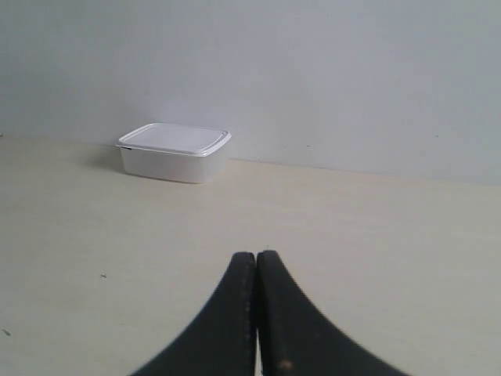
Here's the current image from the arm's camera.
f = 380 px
Q: So how long's the container near (159, 150)?
(A) 122 mm
(B) 200 mm
A: B
Q: the depth at the container near (159, 150)?
(A) 302 mm
(B) 674 mm
(C) 1007 mm
(D) 451 mm
A: B
